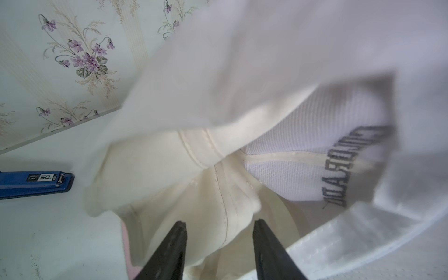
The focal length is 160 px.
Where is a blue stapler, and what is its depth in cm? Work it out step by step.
Location: (55, 183)
Edge pixels: (37, 171), (37, 195)
Apparent size = 195 - 171 = 24 px
Actual size ≈ 4.6 cm
Depth = focal length * actual size / apparent size = 160 * 4.6 / 24 = 30.7 cm
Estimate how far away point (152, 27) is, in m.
0.39
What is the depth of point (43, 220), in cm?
29.0
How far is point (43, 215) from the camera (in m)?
0.29
